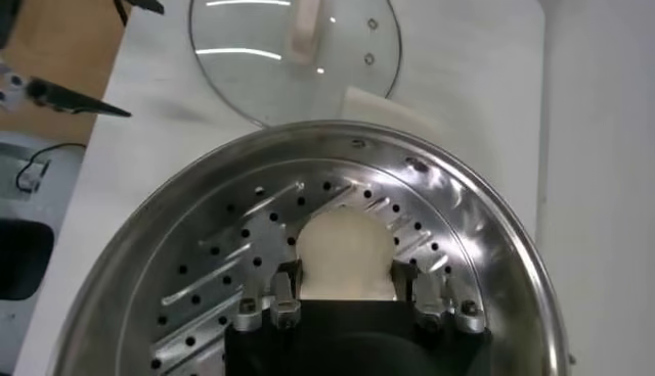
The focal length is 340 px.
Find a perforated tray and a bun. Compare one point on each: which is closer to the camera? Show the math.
Perforated tray: at (246, 240), depth ≈ 25.8 cm
Bun: at (343, 250), depth ≈ 22.8 cm
Depths: 22.8 < 25.8
Closer: bun
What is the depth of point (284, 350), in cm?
13.0
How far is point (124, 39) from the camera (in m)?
0.416
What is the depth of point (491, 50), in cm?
53.3
